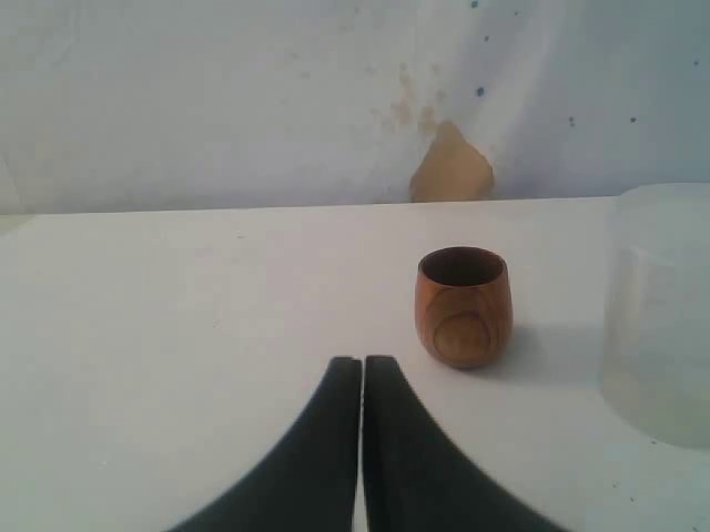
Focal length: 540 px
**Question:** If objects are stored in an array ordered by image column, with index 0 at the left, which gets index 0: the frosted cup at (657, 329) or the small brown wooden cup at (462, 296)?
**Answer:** the small brown wooden cup

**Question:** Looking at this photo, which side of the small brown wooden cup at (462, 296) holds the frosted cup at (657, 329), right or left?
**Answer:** right

